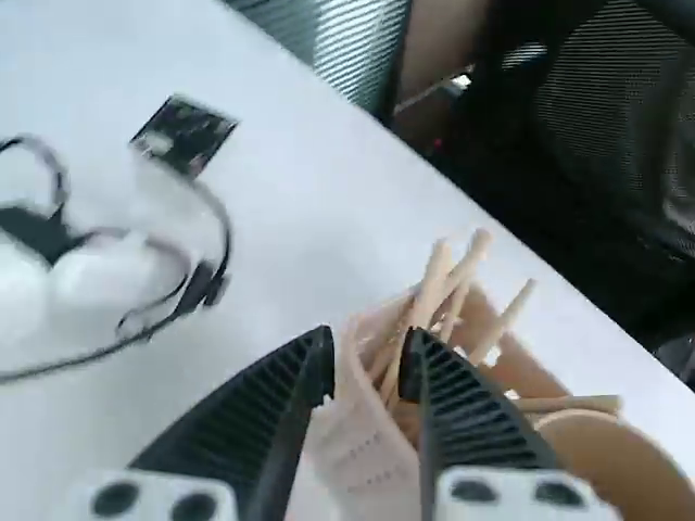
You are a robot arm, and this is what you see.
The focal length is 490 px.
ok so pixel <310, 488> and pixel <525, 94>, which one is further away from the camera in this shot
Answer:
Pixel <525, 94>.
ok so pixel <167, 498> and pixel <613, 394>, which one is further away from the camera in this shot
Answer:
Pixel <613, 394>.
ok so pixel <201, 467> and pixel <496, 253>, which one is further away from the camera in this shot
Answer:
Pixel <496, 253>.
